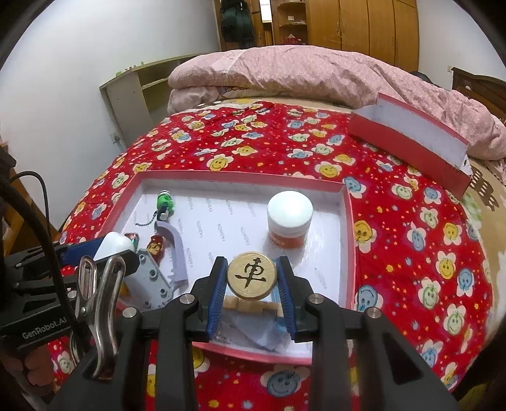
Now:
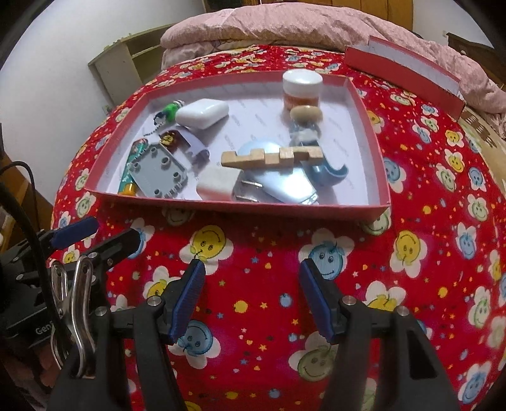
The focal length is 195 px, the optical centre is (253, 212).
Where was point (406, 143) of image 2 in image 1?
[394, 260]
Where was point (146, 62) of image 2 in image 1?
[156, 93]
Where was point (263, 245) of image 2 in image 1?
[233, 367]
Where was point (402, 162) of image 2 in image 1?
[382, 287]
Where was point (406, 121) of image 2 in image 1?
[402, 226]
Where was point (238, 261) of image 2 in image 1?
[212, 375]
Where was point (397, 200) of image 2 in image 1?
hidden
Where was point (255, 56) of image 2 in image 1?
[257, 117]
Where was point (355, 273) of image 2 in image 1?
[305, 394]
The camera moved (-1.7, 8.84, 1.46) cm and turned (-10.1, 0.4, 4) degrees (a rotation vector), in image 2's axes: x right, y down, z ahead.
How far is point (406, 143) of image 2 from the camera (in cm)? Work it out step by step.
Match in image 1: (394, 260)
Lens distortion: too large to triangulate
Estimated depth: about 15.7 cm
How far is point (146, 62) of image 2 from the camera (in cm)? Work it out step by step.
Match in image 1: (156, 93)
Lens distortion: too large to triangulate
Estimated depth: about 94.2 cm
